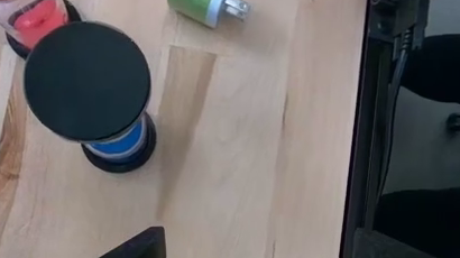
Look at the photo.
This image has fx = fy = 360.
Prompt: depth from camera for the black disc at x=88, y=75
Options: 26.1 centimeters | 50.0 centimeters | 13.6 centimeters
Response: 13.6 centimeters

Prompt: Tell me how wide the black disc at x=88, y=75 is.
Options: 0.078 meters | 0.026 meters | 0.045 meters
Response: 0.045 meters

